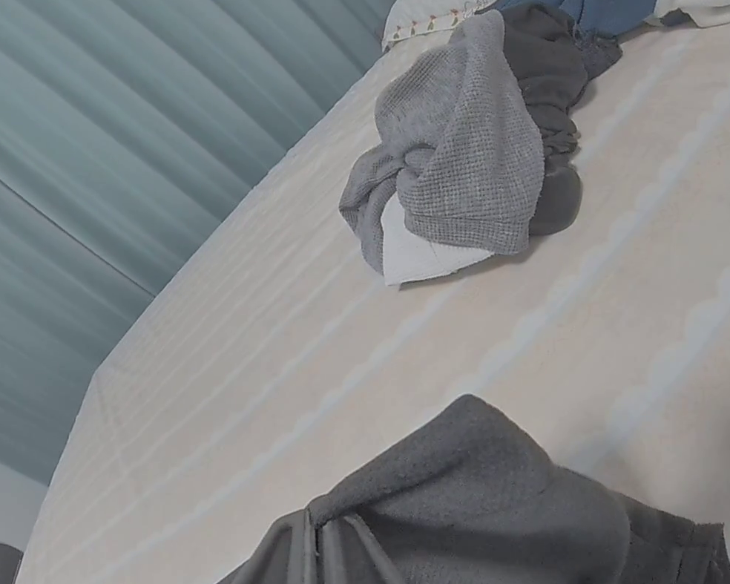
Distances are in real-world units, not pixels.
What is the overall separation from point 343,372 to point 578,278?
7.27 inches

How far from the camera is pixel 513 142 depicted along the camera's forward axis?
9.45 inches

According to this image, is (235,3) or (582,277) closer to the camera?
(582,277)

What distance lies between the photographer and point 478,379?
22.4 cm

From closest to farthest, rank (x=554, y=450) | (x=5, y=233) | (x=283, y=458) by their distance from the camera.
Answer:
(x=554, y=450)
(x=283, y=458)
(x=5, y=233)

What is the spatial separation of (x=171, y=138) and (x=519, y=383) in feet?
4.768

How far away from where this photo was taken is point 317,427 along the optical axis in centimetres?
28.5

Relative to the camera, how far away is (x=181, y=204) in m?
1.362

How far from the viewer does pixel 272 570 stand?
63 mm

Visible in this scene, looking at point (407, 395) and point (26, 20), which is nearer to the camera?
point (407, 395)

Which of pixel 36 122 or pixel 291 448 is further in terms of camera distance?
pixel 36 122

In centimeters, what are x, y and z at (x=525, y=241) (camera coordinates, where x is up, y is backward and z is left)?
(3.3, -24.4, -10.4)

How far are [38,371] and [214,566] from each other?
6.257 ft

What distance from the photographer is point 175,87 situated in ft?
3.909

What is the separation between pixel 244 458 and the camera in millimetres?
317

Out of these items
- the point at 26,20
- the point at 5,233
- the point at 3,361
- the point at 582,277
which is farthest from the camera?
the point at 3,361

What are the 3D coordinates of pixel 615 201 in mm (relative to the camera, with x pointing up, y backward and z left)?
(61, -235, -167)

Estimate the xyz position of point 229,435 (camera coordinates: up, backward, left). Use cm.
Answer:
(-14.6, -35.7, 13.5)

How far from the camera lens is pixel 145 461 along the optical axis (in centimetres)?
45.4

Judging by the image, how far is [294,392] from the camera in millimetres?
332

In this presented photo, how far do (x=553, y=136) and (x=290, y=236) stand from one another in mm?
422

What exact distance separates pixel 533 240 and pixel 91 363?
6.275 feet

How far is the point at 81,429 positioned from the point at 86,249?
768 millimetres
